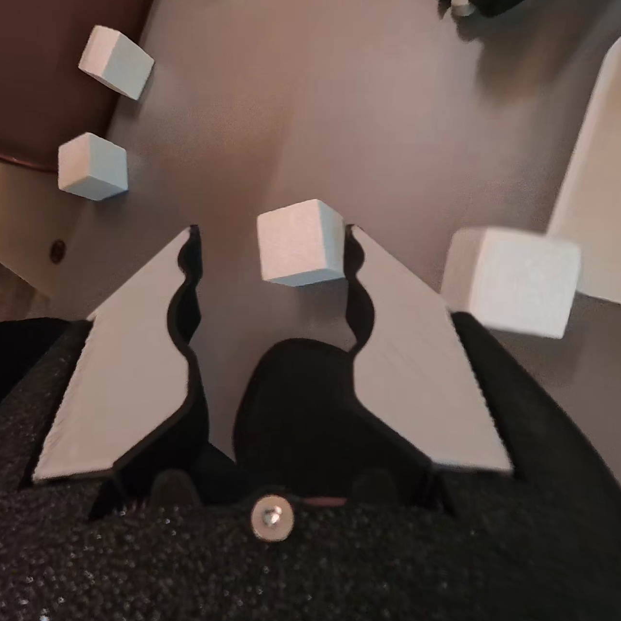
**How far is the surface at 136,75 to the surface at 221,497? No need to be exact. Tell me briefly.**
The surface at 136,75 and the surface at 221,497 sit about 43 cm from each other.

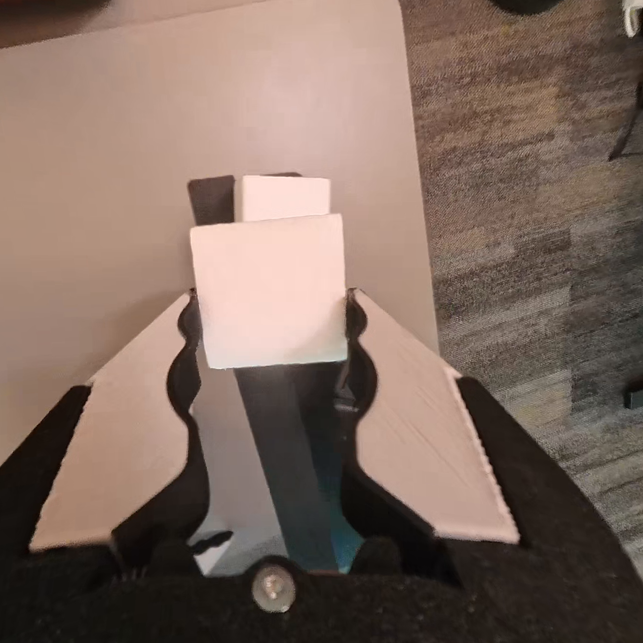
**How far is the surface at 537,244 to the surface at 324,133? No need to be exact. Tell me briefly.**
The surface at 537,244 and the surface at 324,133 sit about 123 cm from each other.

